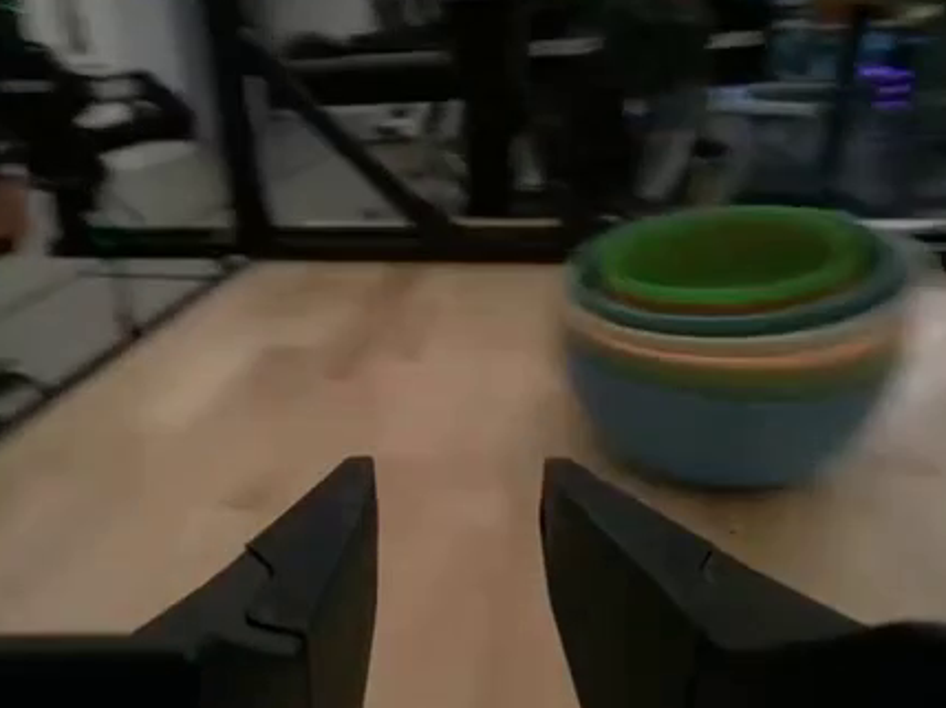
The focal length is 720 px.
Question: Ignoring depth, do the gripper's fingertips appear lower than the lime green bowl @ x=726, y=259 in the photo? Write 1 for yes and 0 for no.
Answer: 1.

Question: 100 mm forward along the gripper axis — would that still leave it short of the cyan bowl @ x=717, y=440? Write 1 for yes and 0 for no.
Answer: 1

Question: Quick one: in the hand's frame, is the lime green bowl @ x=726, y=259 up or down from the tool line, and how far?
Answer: Go 30 mm down.

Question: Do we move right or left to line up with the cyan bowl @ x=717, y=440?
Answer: Easy: right.

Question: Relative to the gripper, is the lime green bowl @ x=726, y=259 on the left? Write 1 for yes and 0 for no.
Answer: 0

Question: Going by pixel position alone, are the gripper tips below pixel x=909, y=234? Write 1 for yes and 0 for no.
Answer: 1.

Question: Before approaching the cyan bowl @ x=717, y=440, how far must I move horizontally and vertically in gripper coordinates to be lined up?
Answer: Go 150 mm right and 96 mm down.

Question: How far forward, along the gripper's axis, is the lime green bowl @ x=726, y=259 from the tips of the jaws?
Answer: Still 313 mm.

